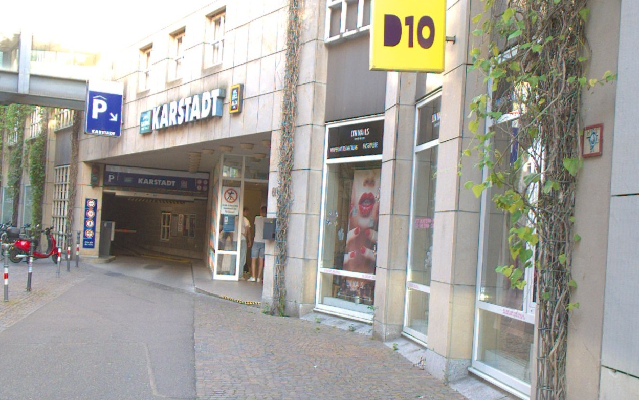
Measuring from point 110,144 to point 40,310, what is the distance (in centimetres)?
1155

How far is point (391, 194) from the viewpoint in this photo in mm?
11900

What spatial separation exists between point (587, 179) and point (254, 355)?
202 inches

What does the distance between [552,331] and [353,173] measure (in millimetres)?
10658

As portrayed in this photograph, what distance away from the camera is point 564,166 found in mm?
5938

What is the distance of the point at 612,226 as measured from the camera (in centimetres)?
544

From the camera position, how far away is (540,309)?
7.10m

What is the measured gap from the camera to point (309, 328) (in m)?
12.9

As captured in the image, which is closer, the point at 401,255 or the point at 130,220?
the point at 401,255

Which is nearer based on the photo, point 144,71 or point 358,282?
point 358,282

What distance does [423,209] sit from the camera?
11.8 m

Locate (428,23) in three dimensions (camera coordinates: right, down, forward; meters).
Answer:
(1.19, -1.83, 9.11)

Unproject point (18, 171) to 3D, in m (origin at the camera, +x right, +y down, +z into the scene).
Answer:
(-13.59, -1.24, 37.07)

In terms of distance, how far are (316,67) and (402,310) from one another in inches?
189

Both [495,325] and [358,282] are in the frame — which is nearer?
[495,325]

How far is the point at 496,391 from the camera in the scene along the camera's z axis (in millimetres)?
7887

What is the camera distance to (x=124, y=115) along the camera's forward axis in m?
24.1

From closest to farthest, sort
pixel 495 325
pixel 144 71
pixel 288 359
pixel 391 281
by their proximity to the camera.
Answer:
1. pixel 495 325
2. pixel 288 359
3. pixel 391 281
4. pixel 144 71

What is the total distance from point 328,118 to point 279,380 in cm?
704

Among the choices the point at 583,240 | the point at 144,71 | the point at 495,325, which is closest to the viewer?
the point at 583,240

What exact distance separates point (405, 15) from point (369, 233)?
4.91 meters

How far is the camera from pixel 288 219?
14.8 m

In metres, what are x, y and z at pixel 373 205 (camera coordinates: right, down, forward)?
(0.89, 0.09, 13.53)
